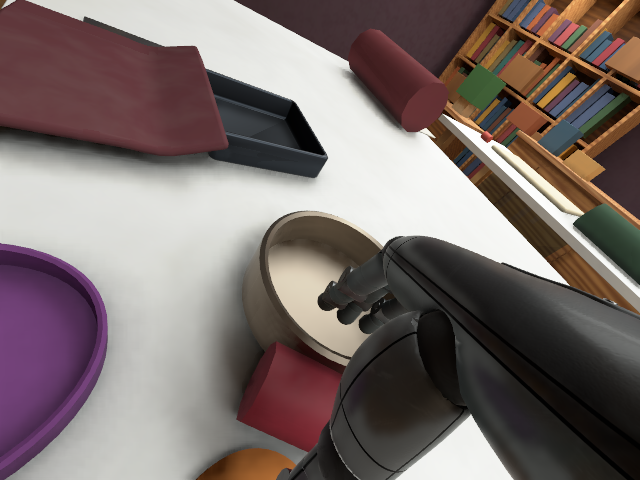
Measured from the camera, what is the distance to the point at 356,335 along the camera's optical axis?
293 millimetres

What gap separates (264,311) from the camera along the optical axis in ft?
0.751

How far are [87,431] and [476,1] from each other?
203.39 inches

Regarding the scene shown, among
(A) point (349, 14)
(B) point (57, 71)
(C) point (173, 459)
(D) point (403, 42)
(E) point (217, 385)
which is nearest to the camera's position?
(C) point (173, 459)

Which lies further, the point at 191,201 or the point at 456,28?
the point at 456,28

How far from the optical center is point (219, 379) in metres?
0.213

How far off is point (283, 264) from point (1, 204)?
0.232 m

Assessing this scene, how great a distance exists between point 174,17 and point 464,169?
3.925 meters

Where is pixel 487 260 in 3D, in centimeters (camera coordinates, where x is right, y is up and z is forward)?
(5.5, -0.7, 9.3)

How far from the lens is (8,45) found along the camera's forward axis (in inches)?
11.16

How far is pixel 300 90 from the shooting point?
74.1cm

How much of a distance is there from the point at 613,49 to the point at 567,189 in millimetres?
1622

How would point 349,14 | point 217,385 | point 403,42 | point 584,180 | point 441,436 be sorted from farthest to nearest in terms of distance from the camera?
point 403,42 > point 349,14 > point 584,180 > point 217,385 > point 441,436

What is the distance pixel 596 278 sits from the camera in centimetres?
216.8

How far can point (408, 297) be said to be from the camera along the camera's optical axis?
0.105 meters

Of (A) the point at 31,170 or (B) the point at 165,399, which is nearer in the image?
(B) the point at 165,399

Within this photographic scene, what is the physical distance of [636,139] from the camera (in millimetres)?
2903

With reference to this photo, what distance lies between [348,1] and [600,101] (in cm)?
276.0

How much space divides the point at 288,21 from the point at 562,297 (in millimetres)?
3834

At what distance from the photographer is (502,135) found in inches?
134.80

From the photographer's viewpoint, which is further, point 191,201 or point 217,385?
point 191,201

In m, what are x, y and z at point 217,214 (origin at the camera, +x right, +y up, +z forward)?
(-0.116, 0.029, 0.319)

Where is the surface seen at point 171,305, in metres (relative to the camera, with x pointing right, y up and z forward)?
(-0.122, -0.054, 0.231)
